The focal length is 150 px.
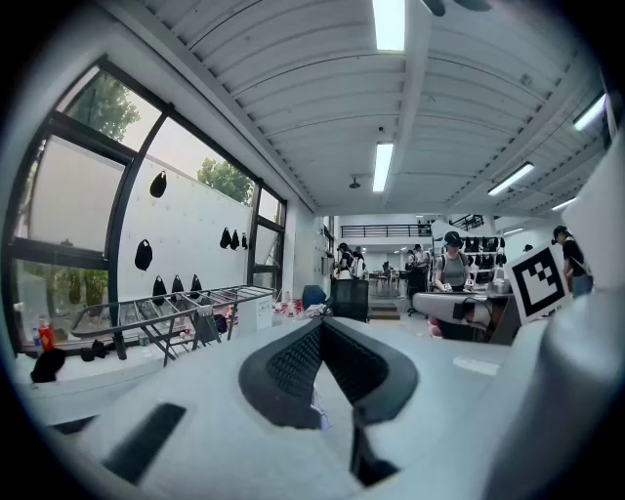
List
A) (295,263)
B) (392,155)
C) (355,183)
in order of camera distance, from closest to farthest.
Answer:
1. (392,155)
2. (355,183)
3. (295,263)

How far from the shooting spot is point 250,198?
216.9 cm

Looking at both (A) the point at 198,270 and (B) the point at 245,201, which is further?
(B) the point at 245,201

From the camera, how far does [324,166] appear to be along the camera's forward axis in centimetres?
241.5

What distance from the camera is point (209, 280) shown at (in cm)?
148.4

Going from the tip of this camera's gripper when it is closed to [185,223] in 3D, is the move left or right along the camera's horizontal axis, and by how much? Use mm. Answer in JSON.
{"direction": "left", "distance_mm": 1359}

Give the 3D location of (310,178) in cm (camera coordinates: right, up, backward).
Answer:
(-14.8, 135.5, -279.2)

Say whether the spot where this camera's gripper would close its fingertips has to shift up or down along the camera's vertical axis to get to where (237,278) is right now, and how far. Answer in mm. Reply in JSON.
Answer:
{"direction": "down", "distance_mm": 415}

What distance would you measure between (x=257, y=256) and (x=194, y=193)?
1398 millimetres

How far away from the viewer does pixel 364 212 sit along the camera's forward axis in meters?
3.85

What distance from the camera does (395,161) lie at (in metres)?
1.88

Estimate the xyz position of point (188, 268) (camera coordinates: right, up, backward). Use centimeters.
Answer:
(-133.5, -23.0, -124.4)

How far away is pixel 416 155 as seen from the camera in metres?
1.86

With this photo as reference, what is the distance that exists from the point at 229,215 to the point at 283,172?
114.8 cm

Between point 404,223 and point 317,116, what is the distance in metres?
4.38

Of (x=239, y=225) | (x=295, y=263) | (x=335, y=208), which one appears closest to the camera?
(x=239, y=225)

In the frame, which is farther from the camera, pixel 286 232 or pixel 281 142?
pixel 286 232

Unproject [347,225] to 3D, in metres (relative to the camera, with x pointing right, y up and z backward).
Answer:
(1.054, 0.744, -5.151)

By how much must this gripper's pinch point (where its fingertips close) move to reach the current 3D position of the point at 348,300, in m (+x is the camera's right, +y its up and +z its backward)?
(0.405, -0.679, -1.789)

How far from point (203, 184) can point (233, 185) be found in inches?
19.42

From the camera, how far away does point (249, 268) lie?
2087 millimetres

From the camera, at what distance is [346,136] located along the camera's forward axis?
1709mm

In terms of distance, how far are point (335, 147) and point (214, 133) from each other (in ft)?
5.31

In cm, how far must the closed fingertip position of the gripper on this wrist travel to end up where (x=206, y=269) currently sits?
187.2

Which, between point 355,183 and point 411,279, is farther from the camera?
point 411,279

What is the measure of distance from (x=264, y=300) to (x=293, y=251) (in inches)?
58.53

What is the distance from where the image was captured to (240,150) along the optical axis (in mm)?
1595
